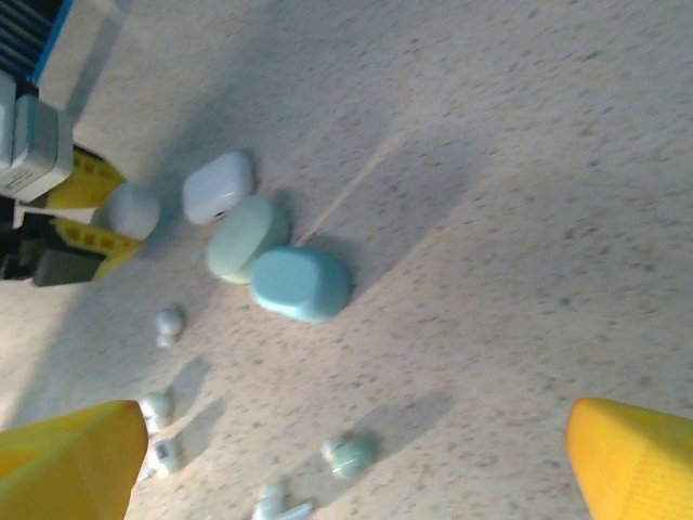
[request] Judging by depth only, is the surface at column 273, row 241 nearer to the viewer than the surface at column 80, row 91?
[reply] Yep
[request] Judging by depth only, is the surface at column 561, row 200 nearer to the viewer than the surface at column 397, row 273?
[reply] Yep
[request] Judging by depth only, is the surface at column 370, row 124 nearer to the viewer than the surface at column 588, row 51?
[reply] Nope
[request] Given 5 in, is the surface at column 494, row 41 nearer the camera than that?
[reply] Nope
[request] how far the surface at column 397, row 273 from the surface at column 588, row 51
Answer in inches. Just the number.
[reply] 5.9
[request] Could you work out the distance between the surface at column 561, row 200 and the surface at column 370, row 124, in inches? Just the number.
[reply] 5.1
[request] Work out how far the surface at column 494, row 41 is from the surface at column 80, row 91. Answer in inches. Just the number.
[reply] 20.1
